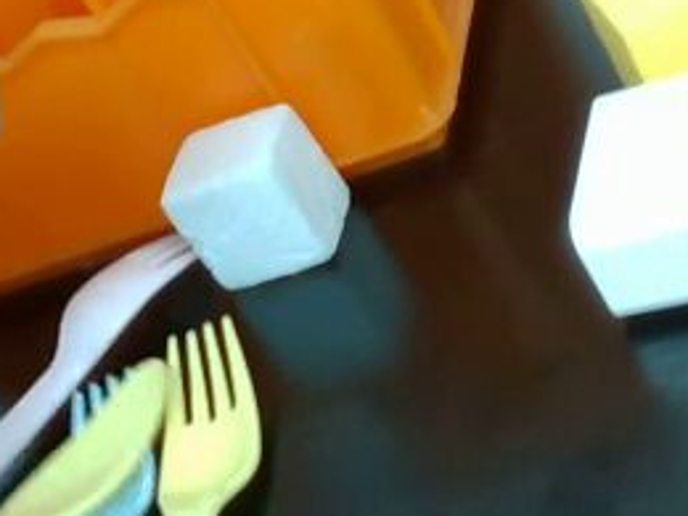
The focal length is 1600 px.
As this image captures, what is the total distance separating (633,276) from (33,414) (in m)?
0.171

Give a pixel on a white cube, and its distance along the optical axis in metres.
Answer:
[258,191], 0.410 metres

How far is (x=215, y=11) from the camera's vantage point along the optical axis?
0.408m

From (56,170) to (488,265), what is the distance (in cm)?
13.6

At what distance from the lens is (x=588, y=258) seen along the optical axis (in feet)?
1.117

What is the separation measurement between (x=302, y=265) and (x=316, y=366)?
41 millimetres

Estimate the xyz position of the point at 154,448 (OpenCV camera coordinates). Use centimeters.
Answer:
(-4.6, 4.6, 38.6)

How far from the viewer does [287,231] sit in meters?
0.418

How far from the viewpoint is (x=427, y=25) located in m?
0.430

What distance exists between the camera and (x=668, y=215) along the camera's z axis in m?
0.331

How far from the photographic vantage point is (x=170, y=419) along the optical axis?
39.0cm

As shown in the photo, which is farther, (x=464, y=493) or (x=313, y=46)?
(x=313, y=46)

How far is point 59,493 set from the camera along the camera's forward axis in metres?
0.384

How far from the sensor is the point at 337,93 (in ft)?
1.394

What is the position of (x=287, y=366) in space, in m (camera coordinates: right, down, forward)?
(-0.014, 0.027, 0.398)

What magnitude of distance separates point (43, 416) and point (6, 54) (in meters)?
0.099

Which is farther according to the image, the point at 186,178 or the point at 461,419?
the point at 186,178

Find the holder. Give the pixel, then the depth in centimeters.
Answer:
(128, 35), 41.9 centimeters
